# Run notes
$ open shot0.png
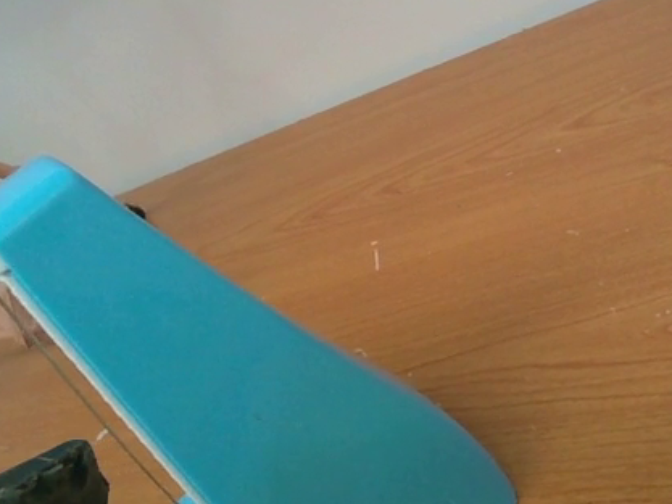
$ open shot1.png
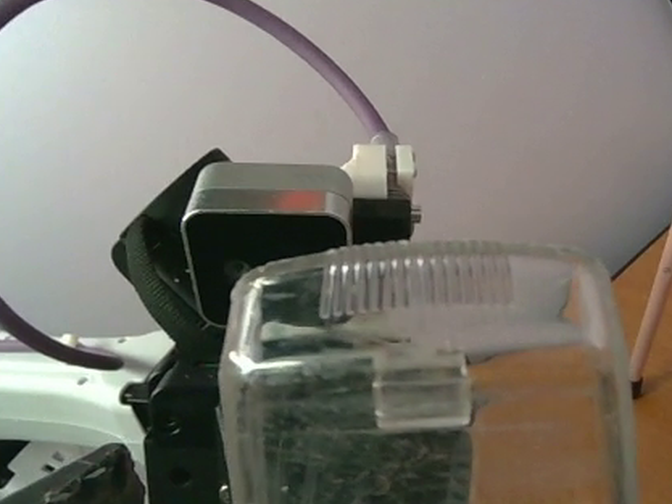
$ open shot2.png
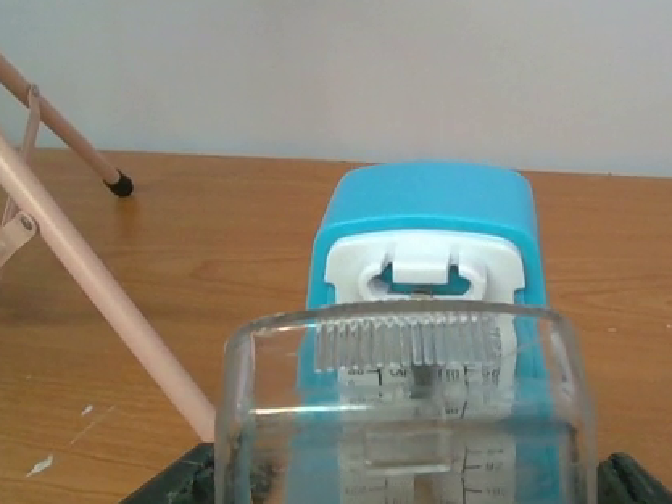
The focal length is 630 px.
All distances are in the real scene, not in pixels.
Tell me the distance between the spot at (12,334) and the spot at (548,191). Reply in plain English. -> Around 41.8 centimetres.
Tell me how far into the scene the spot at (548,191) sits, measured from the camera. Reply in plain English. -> It's 52.9 centimetres away.
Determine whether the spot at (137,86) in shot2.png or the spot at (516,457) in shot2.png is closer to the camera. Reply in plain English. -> The spot at (516,457) in shot2.png is in front.
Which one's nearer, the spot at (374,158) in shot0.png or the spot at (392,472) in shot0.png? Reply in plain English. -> Going with the spot at (392,472) in shot0.png.
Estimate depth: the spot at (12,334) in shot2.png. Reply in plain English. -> 42.9 centimetres from the camera.
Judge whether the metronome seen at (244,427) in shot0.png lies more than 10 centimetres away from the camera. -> Yes.
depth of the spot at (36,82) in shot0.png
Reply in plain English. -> Estimated at 74.1 centimetres.
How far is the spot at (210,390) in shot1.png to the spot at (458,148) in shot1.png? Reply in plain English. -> approx 62.8 centimetres
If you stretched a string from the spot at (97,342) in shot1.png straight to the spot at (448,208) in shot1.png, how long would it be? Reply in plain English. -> approx 49.5 centimetres
